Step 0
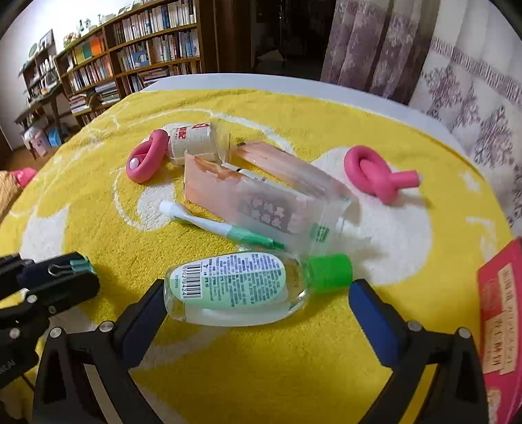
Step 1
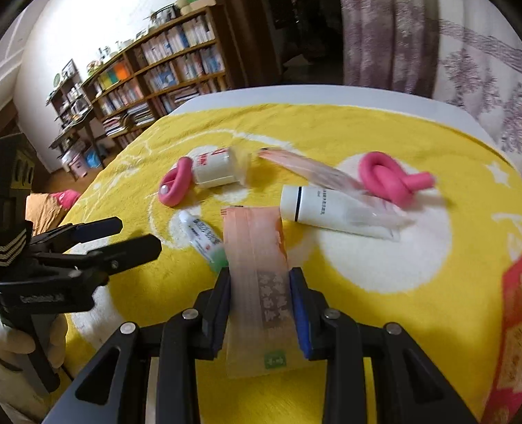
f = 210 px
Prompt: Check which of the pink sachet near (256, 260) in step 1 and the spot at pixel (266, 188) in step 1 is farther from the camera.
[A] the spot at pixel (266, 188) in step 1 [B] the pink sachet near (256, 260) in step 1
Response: [A]

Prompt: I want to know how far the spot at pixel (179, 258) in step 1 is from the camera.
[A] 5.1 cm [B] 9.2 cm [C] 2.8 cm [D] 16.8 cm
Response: [D]

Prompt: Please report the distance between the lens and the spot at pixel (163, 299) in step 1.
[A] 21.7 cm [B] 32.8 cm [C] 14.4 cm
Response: [C]

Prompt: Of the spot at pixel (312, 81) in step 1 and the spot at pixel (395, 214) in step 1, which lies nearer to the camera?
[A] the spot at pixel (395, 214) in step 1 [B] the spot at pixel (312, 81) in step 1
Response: [A]

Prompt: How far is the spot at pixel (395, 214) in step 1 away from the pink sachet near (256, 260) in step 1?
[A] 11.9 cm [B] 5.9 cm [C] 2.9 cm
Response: [A]

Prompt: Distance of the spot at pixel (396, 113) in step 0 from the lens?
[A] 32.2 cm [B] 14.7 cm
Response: [A]

